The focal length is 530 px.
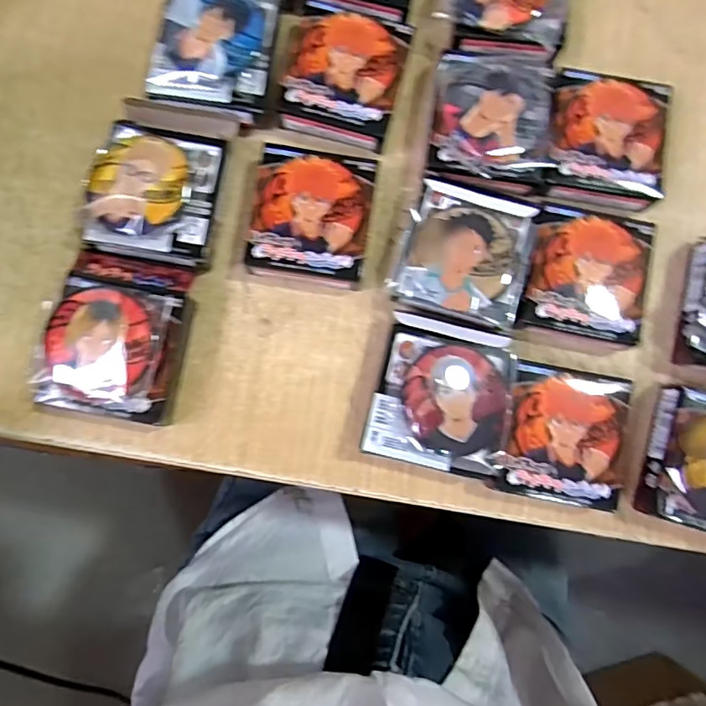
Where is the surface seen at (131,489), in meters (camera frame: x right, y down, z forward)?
(-0.422, 0.259, 1.011)

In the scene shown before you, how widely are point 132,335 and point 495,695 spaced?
1.081 ft

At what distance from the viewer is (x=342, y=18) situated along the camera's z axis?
0.303 meters

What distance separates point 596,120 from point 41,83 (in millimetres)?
328

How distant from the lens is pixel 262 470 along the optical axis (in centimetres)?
29.3

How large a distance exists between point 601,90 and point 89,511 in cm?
104.9

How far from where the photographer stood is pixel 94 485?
1.003m

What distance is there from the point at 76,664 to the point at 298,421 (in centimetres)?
96.1

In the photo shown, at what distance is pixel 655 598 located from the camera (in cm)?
104.3

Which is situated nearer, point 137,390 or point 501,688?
point 137,390

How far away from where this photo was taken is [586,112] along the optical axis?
0.302m

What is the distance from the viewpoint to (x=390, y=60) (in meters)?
0.301

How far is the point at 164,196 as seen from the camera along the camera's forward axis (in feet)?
0.903

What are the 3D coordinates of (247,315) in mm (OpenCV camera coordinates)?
(-60, -21, 303)

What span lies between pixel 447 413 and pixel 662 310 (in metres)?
0.153

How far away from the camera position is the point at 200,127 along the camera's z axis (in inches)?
12.02

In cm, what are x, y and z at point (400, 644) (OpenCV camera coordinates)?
(3.2, 19.5, 35.6)

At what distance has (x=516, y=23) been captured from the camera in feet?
0.991

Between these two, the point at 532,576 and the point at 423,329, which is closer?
the point at 423,329

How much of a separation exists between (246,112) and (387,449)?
0.666 ft

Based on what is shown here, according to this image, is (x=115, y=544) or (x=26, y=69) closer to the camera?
(x=26, y=69)

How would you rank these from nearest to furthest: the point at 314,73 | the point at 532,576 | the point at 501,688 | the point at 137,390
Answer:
the point at 137,390, the point at 314,73, the point at 501,688, the point at 532,576

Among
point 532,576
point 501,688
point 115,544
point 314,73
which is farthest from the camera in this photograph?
point 115,544
